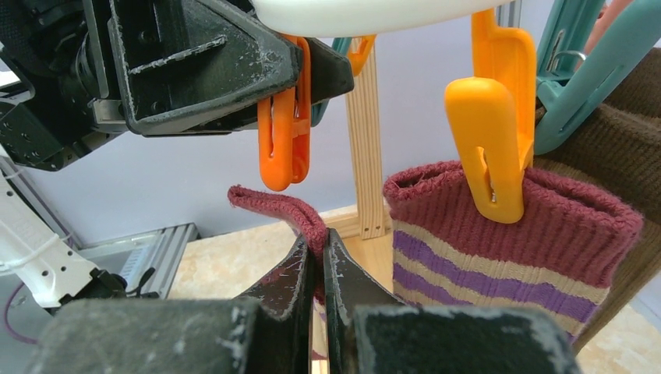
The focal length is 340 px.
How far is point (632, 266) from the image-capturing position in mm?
115

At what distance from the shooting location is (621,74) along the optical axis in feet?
0.294

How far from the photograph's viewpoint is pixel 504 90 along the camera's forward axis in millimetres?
73

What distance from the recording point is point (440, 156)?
784 mm

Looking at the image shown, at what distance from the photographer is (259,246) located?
698 millimetres

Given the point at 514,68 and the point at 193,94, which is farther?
the point at 193,94

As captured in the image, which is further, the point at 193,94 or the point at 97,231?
the point at 97,231

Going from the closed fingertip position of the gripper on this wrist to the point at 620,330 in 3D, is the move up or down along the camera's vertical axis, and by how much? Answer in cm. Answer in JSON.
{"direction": "down", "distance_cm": 15.9}

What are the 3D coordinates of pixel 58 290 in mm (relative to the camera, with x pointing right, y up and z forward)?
(-357, -132, 437)

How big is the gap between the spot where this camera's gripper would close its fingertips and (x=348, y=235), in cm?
51.1

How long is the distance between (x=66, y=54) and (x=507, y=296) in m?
0.281

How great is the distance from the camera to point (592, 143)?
0.109 m

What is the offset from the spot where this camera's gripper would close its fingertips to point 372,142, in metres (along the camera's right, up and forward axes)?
(0.071, 0.094, 0.385)

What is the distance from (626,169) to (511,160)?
0.047 metres

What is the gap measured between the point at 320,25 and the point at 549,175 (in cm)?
7.7

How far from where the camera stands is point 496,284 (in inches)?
4.91

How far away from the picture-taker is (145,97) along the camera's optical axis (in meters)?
0.138

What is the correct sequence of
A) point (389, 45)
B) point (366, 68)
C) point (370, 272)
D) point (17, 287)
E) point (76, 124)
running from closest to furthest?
point (76, 124) < point (366, 68) < point (370, 272) < point (389, 45) < point (17, 287)

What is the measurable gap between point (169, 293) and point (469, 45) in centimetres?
74.8

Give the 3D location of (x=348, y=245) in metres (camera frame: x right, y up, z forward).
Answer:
(0.034, -0.106, 0.636)

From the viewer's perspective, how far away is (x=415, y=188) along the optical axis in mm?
111

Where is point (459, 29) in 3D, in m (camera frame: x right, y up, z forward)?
(0.244, 0.303, 0.635)

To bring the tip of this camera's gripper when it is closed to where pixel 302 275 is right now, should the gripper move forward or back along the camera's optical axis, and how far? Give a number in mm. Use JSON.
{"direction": "back", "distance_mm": 56}

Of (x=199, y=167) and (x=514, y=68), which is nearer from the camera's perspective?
(x=514, y=68)

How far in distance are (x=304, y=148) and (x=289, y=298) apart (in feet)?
0.244

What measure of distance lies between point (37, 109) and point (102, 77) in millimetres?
122

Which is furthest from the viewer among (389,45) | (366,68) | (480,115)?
(389,45)
